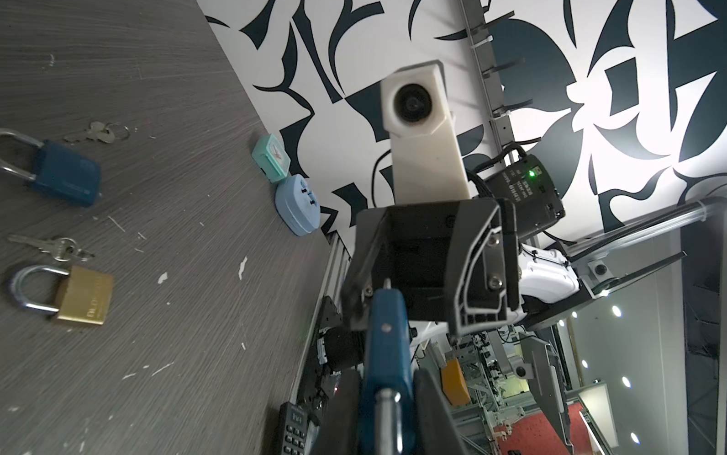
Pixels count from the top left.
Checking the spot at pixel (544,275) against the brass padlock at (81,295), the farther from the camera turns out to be the spot at pixel (544,275).
